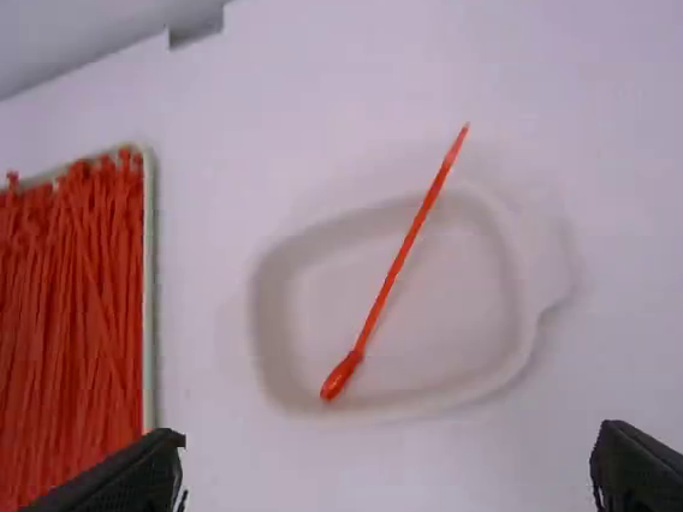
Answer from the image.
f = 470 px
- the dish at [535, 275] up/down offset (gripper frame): Down: 5 cm
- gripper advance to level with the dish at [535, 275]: 19 cm
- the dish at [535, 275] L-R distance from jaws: Right: 9 cm
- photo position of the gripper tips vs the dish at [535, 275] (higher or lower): Lower
